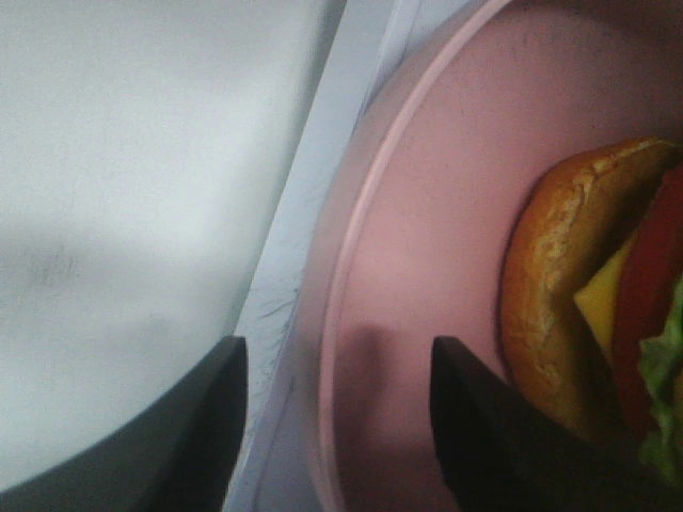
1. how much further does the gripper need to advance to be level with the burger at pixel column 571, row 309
5.2 centimeters.
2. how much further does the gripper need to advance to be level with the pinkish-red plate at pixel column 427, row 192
5.4 centimeters.
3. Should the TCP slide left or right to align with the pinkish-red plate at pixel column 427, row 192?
Right.
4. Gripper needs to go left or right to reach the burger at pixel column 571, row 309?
Right.
